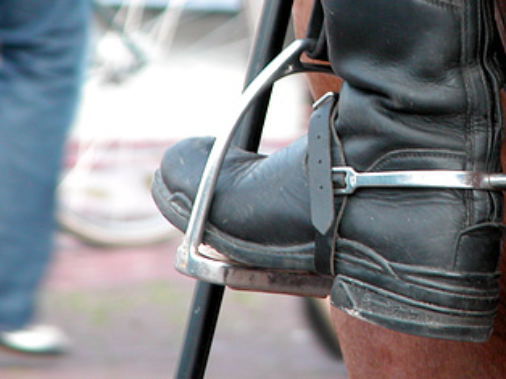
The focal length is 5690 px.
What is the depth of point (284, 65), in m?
3.924
